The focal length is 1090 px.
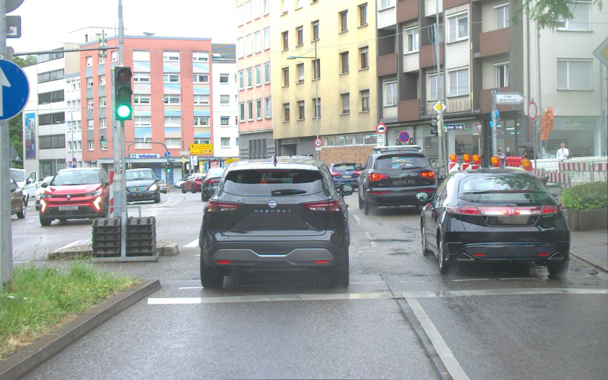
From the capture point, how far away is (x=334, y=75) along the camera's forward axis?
76406 mm

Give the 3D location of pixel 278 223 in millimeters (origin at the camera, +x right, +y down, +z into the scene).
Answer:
(-268, 419, 12429)

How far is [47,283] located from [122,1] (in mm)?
6921

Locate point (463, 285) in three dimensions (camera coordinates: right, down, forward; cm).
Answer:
(207, 126, 1389)

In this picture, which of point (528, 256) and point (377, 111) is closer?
point (528, 256)

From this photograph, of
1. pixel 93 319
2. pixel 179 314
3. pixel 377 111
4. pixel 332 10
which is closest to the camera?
pixel 93 319

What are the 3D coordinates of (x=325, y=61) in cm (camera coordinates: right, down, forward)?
(170, -902, 7890)

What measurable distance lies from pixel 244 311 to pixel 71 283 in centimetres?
193

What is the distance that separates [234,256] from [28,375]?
4867 millimetres

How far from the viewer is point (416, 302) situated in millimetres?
12043

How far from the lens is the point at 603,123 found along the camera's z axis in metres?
54.5

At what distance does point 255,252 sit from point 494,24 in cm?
4615

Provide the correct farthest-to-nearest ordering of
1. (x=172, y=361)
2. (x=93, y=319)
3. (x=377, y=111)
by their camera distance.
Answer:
1. (x=377, y=111)
2. (x=93, y=319)
3. (x=172, y=361)

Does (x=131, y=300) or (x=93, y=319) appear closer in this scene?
(x=93, y=319)

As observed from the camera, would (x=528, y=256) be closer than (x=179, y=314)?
No

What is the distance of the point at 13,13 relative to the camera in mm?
10869

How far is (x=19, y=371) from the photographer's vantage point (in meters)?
7.47

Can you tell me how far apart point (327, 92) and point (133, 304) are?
66768mm

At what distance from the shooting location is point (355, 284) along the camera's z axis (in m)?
12.7

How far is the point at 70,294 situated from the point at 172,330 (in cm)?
169

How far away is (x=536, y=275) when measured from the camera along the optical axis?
48.1 feet

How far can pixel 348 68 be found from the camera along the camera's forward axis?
74026 mm

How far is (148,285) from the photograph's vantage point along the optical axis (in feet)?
41.8
